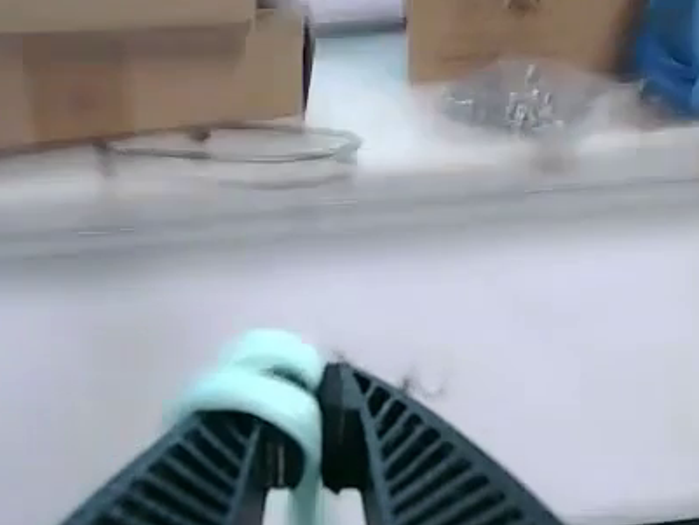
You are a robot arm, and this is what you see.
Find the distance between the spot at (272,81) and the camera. Approx. 13.2 inches
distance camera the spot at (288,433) Approx. 4.7 inches
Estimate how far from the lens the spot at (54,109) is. Approx. 12.5 inches
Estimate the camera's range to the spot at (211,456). Approx. 4.4 inches
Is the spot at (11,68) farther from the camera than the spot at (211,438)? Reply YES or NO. YES
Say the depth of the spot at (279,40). Approx. 12.7 inches
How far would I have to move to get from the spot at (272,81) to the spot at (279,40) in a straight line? Approx. 0.7 inches
